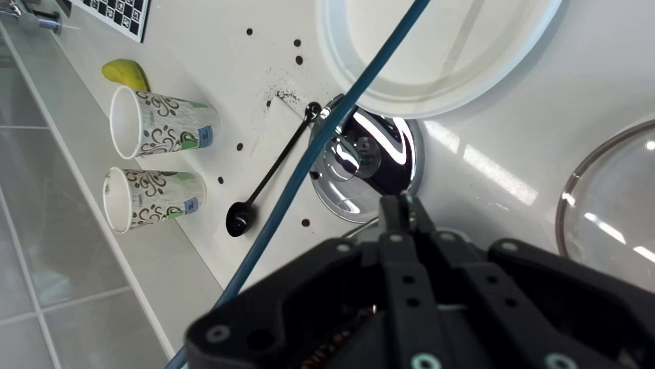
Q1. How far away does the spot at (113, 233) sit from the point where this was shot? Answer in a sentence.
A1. The depth is 21.8 inches.

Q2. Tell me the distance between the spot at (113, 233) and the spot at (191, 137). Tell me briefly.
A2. 7.9 inches

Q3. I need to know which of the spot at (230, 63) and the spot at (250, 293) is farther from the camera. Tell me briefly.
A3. Looks like the spot at (230, 63).

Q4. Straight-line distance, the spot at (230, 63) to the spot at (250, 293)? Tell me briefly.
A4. Just about 17.8 inches.

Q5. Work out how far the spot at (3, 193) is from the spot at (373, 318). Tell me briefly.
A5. Around 25.8 inches.

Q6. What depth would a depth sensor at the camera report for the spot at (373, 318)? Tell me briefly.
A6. Depth: 3.7 inches.

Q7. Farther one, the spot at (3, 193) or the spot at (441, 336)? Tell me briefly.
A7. Farther: the spot at (3, 193)

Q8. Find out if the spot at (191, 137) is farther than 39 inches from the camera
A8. no

